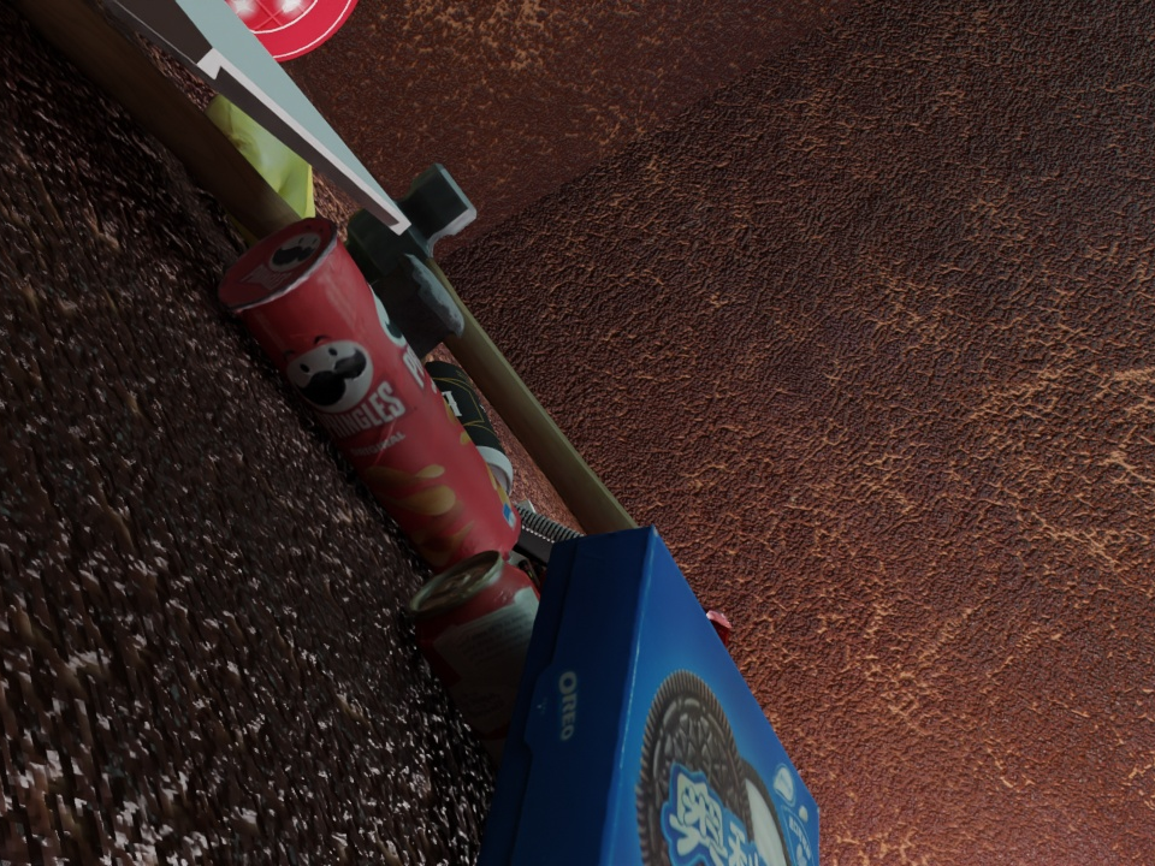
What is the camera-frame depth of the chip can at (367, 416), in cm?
63.6
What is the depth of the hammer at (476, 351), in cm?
76.4
